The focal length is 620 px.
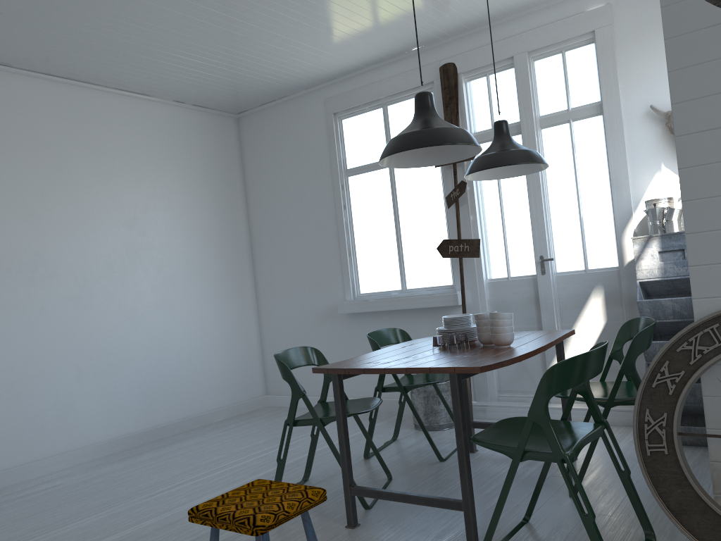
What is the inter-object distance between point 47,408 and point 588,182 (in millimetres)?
5220

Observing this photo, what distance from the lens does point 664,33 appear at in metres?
2.84

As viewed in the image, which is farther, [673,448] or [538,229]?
[538,229]

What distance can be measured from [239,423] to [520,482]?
376 centimetres

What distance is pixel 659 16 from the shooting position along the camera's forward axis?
4.96 meters

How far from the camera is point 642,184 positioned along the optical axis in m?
5.11

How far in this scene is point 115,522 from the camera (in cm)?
411

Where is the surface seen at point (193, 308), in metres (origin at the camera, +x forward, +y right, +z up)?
(7.05, -1.89, -0.31)

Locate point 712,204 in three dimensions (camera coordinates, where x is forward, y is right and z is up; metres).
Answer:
(2.77, 1.56, 0.34)

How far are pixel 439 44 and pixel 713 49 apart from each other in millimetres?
3706

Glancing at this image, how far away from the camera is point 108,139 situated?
251 inches

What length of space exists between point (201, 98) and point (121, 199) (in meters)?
1.53

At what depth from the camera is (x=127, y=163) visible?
6540mm

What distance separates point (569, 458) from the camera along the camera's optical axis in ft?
8.68

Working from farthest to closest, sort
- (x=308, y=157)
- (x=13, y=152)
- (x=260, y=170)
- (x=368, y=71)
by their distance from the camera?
(x=260, y=170)
(x=308, y=157)
(x=368, y=71)
(x=13, y=152)

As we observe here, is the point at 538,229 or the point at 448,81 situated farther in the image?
the point at 448,81

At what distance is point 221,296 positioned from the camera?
739 cm

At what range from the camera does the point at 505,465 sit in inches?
175

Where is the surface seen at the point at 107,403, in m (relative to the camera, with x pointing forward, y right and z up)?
(6.12, -2.48, -1.19)

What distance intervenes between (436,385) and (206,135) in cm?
419

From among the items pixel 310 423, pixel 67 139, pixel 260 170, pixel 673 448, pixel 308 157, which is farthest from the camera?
pixel 260 170

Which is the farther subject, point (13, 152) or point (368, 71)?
point (368, 71)

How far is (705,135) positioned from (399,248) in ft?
13.1
